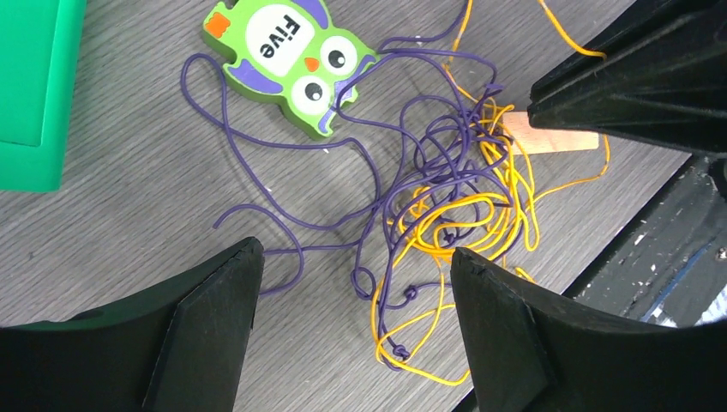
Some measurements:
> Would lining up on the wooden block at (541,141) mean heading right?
Yep
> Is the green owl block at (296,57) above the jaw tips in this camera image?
Yep.
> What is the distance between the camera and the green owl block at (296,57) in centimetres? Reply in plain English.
Seen from the camera, the green owl block at (296,57) lies at a depth of 16.3 cm.
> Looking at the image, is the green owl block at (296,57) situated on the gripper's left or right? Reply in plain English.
With the gripper as reference, the green owl block at (296,57) sits to the left.
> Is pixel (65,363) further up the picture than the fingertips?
Nope.
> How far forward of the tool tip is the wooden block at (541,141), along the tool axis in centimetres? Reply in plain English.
The along-axis distance from the fingertips to the wooden block at (541,141) works out to 8.8 cm.
